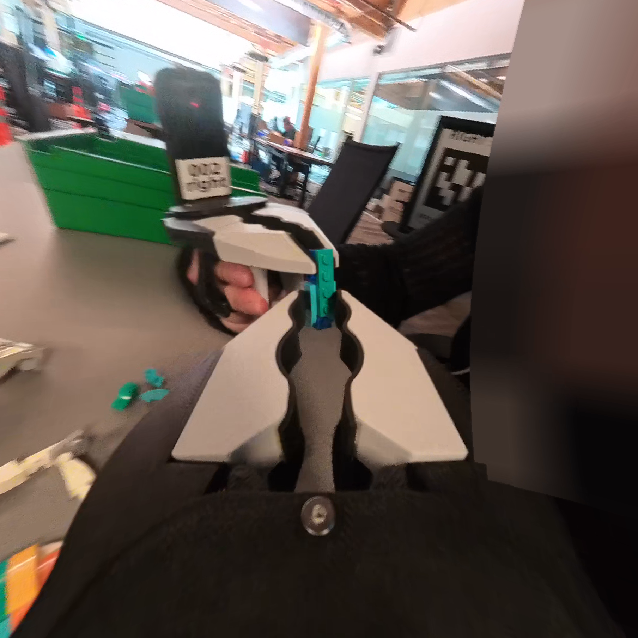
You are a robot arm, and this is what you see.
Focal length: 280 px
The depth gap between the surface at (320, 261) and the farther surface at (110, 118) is three hundred ninety-seven centimetres.
